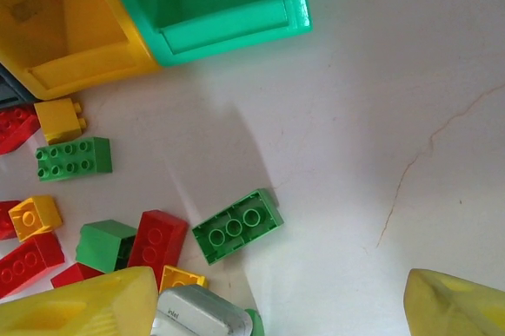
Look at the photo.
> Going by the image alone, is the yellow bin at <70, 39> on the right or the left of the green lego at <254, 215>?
left
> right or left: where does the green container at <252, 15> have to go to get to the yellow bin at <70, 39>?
left
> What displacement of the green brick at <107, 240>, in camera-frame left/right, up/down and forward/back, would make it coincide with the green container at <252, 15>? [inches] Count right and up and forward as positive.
(+5, +6, -1)
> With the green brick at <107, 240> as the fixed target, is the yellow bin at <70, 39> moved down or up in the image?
down
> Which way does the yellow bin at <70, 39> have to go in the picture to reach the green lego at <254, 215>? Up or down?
down
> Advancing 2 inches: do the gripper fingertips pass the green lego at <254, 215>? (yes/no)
no
